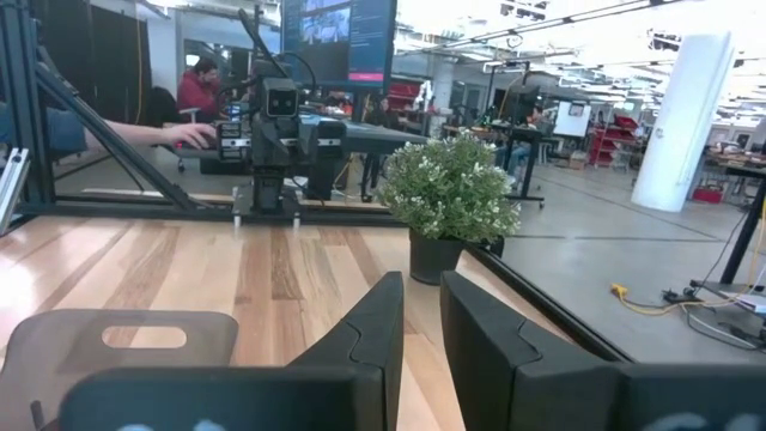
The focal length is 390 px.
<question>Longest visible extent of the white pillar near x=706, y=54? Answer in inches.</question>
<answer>82.8 in</answer>
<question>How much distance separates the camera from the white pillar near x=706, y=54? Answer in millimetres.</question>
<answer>4493 mm</answer>
